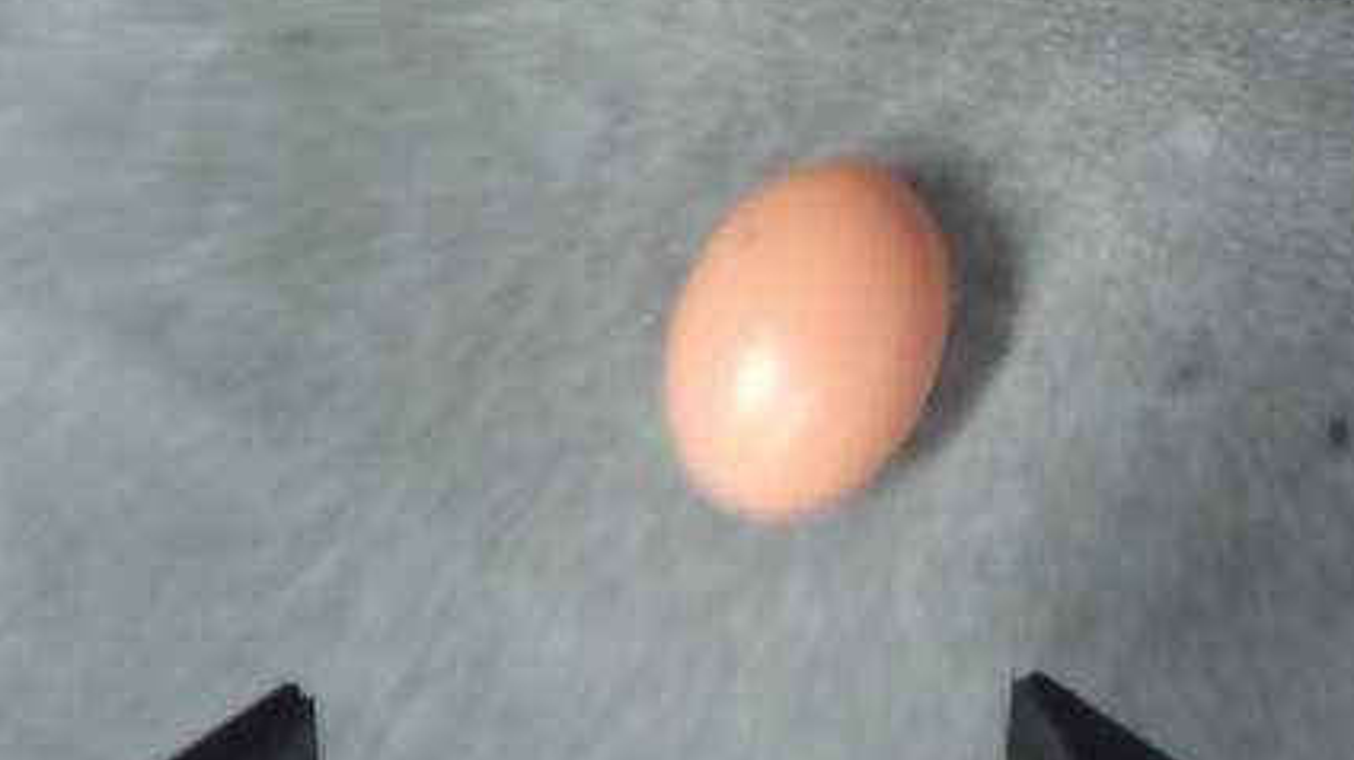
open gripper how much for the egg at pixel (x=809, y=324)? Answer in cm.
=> 4.2 centimeters
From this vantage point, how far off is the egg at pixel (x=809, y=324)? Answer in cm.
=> 21.9 centimeters
